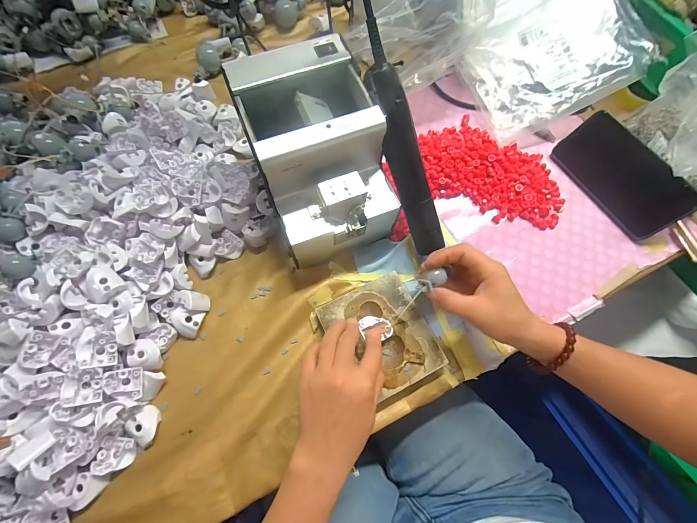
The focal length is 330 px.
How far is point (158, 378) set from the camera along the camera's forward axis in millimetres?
344

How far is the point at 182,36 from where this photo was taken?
0.56 metres

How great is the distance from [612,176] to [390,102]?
1.152 ft

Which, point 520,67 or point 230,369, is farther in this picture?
point 520,67

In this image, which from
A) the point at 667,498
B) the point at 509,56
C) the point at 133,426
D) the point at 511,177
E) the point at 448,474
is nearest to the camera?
the point at 133,426

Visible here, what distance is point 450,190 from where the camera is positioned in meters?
0.44

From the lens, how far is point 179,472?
0.32m

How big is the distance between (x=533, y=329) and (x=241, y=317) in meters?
0.31

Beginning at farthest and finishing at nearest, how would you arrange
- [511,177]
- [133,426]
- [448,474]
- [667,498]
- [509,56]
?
[667,498], [509,56], [511,177], [448,474], [133,426]

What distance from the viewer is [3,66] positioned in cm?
50.2

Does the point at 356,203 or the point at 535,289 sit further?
the point at 535,289

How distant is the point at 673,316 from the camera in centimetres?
70.7

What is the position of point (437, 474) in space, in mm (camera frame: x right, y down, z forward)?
(108, 259, 396)

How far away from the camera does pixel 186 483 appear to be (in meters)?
0.32

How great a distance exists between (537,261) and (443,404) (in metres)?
0.22

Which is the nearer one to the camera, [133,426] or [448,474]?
[133,426]

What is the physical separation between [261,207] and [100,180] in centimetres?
18.4

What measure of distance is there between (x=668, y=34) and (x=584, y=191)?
249mm

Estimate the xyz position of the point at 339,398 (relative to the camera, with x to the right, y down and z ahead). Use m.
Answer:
(-0.008, 0.114, 0.271)

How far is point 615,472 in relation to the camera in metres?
0.69

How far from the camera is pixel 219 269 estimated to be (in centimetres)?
40.0

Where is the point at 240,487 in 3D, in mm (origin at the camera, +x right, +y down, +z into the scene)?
(-107, 224, 323)

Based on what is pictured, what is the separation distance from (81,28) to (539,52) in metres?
0.71
